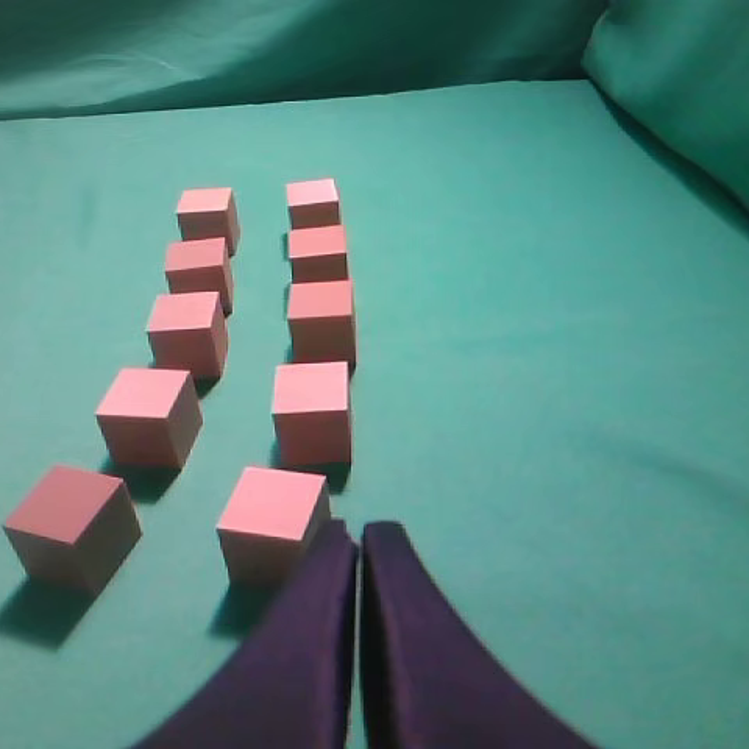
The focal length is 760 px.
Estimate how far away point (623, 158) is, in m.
0.53
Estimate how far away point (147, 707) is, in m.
0.24
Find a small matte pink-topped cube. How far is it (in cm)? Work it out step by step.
Location: (149, 414)
Edges: (97, 414), (201, 420)
Apparent size = √((201 - 97)² + (420 - 414)²) = 104 px
Physical size ≈ 4.4 cm
Depth = focal length · physical size / apparent size = 760 · 4.4 / 104 = 32.2 cm
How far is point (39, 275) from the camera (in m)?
0.45
